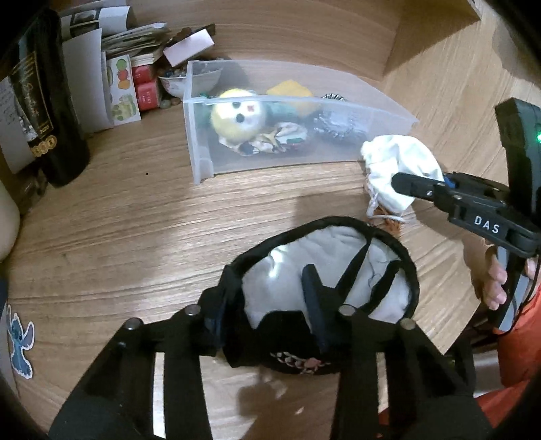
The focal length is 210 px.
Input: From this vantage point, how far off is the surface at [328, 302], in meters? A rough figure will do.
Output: About 0.08m.
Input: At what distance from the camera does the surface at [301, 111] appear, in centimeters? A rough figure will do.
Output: About 15cm.
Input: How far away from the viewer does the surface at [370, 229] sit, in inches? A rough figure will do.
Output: About 6in.
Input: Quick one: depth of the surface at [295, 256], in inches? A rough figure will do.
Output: About 5in.
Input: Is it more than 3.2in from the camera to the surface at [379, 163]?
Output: Yes.
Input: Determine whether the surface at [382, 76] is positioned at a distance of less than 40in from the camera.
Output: Yes.
